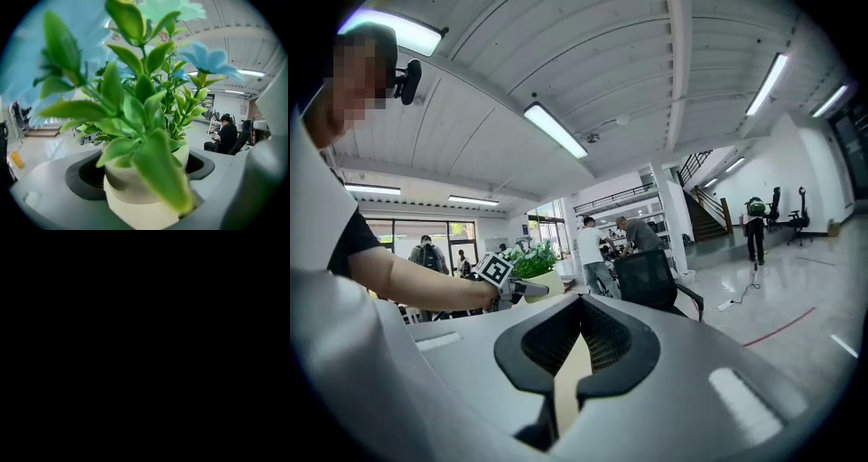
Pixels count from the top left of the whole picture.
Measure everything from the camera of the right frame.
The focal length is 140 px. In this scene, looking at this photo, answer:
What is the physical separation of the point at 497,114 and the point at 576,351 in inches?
89.10

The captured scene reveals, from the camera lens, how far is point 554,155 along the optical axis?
2360 millimetres

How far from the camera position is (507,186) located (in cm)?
306.4

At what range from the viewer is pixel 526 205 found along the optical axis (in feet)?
14.251

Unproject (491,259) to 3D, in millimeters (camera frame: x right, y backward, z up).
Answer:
(-239, -319, -90)

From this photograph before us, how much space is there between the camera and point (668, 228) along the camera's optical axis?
2541mm

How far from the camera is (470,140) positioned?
1.435m

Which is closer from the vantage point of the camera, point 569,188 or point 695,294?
point 695,294

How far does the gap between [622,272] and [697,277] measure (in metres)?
2.195

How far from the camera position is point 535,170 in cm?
271.0

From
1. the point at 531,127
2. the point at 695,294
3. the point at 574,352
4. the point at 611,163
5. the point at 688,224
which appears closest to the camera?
the point at 574,352

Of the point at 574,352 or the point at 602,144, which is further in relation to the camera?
the point at 602,144

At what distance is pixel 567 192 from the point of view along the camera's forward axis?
3.732 metres

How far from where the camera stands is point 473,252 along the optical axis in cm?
380.3

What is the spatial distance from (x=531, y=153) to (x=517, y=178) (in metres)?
0.920

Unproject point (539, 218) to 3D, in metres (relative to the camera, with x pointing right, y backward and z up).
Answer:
(-1.536, -4.856, 0.253)

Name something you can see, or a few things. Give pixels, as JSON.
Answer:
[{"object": "flower", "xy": [529, 261]}]

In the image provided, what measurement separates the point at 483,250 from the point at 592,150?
4071 millimetres
